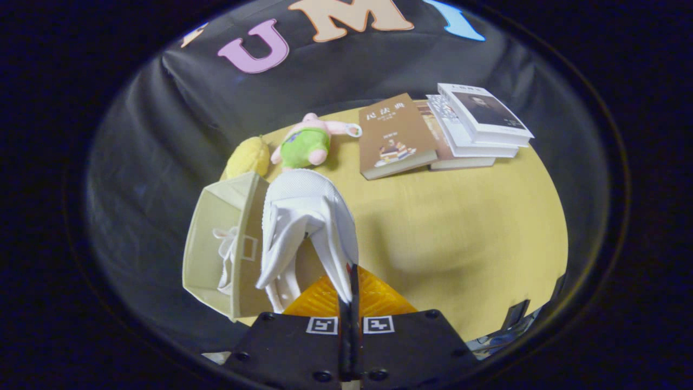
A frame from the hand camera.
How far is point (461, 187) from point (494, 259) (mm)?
about 184 mm
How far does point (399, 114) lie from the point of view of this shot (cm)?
about 37.6 cm
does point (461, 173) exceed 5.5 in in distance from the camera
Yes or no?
yes
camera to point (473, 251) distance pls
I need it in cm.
about 25.5 cm
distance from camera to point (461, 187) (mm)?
about 317 mm
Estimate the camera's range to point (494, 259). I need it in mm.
about 232 mm
